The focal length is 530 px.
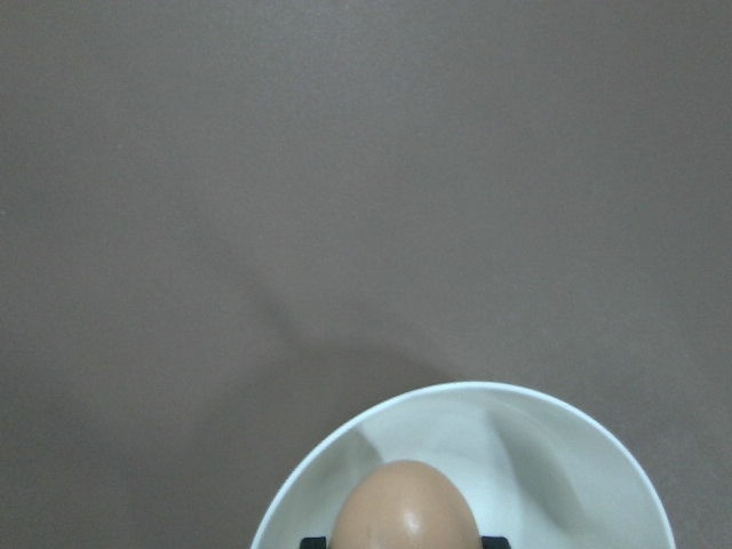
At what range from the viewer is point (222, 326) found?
180 mm

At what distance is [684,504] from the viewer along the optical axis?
198 millimetres

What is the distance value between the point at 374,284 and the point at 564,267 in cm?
7.1

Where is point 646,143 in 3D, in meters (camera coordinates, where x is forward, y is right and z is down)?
(0.201, 0.106, -0.051)

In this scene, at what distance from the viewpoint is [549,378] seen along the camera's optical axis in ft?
0.634

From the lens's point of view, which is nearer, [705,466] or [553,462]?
[553,462]

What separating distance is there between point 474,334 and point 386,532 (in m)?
0.076

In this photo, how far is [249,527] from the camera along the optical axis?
0.587 ft

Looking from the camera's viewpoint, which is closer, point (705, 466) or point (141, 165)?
point (141, 165)

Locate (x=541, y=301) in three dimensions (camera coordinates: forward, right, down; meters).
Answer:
(0.194, 0.064, 0.009)

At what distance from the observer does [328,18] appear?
0.616ft

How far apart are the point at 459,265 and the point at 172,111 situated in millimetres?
112

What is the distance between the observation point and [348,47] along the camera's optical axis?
0.618 ft

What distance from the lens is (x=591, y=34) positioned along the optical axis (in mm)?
200

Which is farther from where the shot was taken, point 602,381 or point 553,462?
point 602,381

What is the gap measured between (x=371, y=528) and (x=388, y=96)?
0.140 m

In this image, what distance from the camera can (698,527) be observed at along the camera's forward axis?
198 millimetres

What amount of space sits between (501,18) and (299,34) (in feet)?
0.244

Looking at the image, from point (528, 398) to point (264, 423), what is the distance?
0.289 feet

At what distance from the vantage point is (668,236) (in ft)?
0.659

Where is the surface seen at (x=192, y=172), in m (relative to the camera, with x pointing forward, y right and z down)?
(0.181, -0.059, -0.036)
